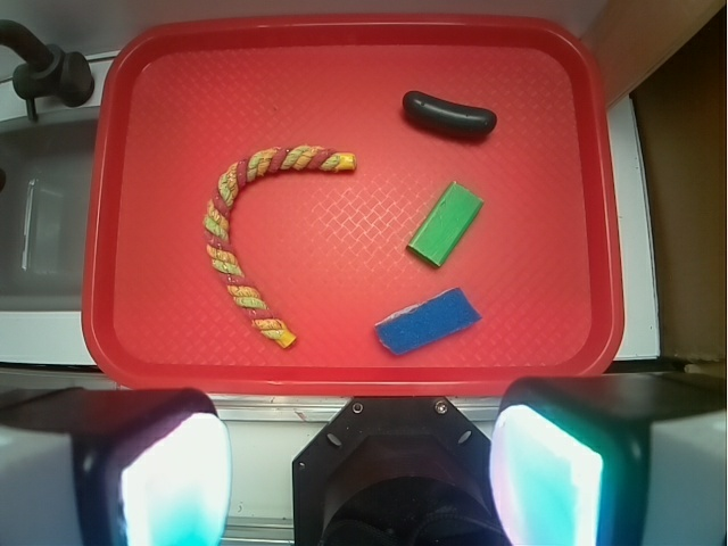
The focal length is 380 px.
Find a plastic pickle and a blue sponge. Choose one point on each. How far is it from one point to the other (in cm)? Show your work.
Plastic pickle: pixel (451, 116), depth ≈ 28.7 cm
Blue sponge: pixel (429, 321), depth ≈ 27.3 cm
Gap across the image ≈ 15.8 cm
Depth gap = 28.7 − 27.3 = 1.4 cm
Distance = √(gap across the image² + depth gap²) = √(15.8² + 1.4²) = 15.9 cm
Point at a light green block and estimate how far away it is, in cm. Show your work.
Position in the image: (445, 224)
Edges: (422, 257), (469, 191)
Span in pixels = √((469 − 422)² + (257 − 191)²) = 81 px
Real span ≈ 6.1 cm
Depth = focal length × real span / span in pixels = 380 × 6.1 / 81 = 28.6 cm
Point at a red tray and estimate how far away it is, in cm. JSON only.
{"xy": [341, 25], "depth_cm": 30.0}
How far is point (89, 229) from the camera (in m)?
0.28
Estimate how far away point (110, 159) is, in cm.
29.5
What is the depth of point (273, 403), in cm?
28.4
